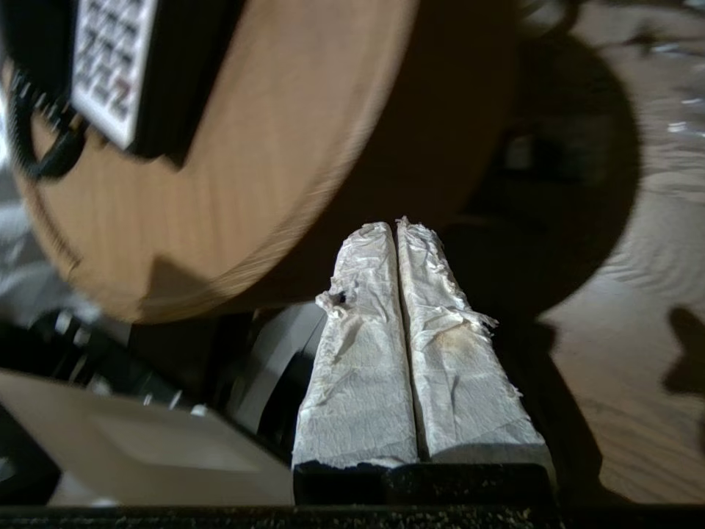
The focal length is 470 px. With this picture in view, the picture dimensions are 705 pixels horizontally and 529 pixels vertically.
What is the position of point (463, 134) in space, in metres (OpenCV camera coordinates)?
(0.069, -0.081, 0.298)

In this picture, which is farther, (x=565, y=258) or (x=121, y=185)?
(x=565, y=258)

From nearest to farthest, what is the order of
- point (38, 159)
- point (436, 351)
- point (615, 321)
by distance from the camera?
point (436, 351) → point (38, 159) → point (615, 321)

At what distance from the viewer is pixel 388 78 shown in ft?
0.703

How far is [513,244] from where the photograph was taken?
30.82 inches

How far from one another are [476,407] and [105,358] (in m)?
0.577

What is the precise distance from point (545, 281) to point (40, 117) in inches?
27.15

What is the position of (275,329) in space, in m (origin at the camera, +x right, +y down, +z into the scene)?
(-0.115, 0.097, 0.708)

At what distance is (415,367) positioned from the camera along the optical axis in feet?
0.278

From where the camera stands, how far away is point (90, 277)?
13.41 inches

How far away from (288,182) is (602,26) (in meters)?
0.685

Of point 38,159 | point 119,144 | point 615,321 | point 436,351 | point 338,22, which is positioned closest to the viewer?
point 436,351

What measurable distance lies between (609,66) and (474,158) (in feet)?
1.725

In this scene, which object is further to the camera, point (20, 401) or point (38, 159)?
point (38, 159)

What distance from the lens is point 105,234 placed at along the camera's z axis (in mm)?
335

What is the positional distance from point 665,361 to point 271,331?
567 millimetres

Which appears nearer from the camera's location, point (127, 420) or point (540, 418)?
point (127, 420)

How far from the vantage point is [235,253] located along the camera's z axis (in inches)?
10.72

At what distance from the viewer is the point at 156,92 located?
260 millimetres

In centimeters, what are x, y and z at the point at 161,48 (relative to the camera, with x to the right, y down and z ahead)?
(-10.0, -11.3, 24.7)

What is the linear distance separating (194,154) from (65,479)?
18.8 centimetres

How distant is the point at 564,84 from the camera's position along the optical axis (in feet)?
2.413

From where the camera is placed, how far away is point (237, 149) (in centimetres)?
27.4
